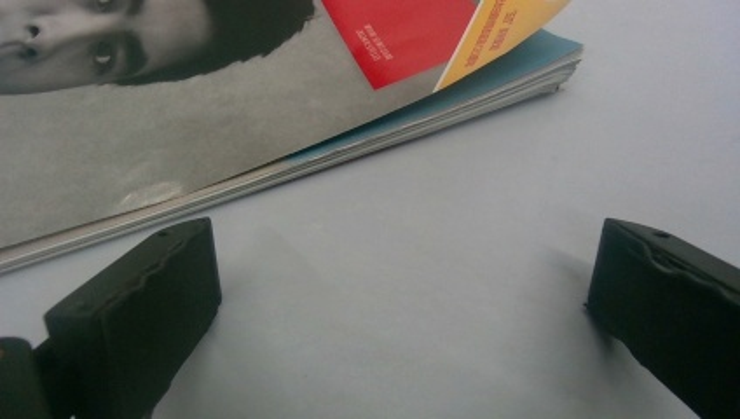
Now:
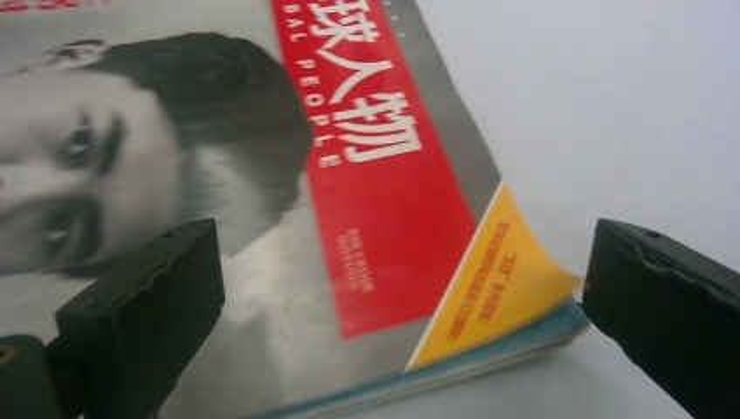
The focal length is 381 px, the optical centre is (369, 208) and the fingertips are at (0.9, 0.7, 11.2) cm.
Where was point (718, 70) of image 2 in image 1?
out of view
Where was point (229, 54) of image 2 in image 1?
out of view
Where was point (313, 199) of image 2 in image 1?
[328, 11]
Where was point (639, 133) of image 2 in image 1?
out of view
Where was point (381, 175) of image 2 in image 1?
out of view
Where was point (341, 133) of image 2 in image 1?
out of view
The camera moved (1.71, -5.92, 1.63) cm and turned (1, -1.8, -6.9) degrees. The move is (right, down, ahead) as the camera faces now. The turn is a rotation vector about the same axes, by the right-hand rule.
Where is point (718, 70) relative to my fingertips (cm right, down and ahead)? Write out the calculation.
In image 1: out of view, so can't triangulate
Depth by eye ≈ 16.4 cm
Right of the camera = (x - centre x) * depth / focal length = (718 - 369) * 16.4 / 381 = 15.0 cm
Down from the camera = (y - centre y) * depth / focal length = (70 - 208) * 16.4 / 381 = -5.9 cm
From the fingertips = (right, down, depth) - fingertips = (15.0, -5.9, 16.4) - (0.9, 0.7, 11.2) = (14.1, -6.6, 5.2) cm
Between the fingers? no
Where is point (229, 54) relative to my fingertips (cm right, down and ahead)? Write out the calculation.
In image 1: out of view, so can't triangulate
Depth by eye ≈ 15.0 cm
Right of the camera = (x - centre x) * depth / focal length = (229 - 369) * 15.0 / 381 = -5.5 cm
Down from the camera = (y - centre y) * depth / focal length = (54 - 208) * 15.0 / 381 = -6.1 cm
From the fingertips = (right, down, depth) - fingertips = (-5.5, -6.1, 15.0) - (0.9, 0.7, 11.2) = (-6.4, -6.8, 3.8) cm
Between the fingers? no
